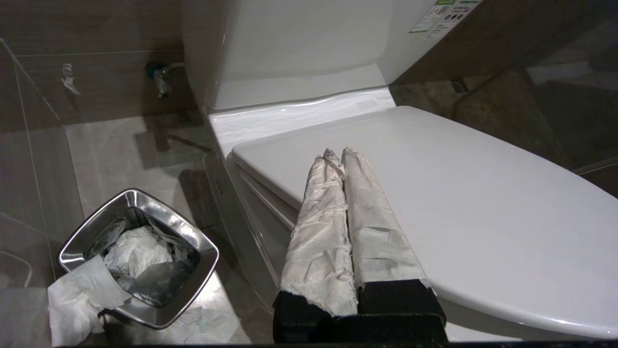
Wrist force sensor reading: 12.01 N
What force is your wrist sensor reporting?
12.01 N
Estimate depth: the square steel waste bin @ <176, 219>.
58.0 cm.
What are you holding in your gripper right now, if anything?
Nothing, it's empty.
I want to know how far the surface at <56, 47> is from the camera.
60.9 cm.
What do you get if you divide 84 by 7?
84 divided by 7 is 12.
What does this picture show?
It shows a bathroom with a white toilet, its lid closed, and a metal waste bin on the floor beside it, seen past a gripper's wrapped fingers.
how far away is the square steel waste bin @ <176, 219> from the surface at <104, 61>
40.3 cm.
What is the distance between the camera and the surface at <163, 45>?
69.4 cm.
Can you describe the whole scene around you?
I'm looking down at a white toilet in a bathroom with tiled walls and floor. To the left of the toilet is a shiny metal bin with crumpled white paper in it, and some of the paper hangs over the rim. My two gripper fingers, wrapped in pale, worn tape, point forward over the toilet lid.
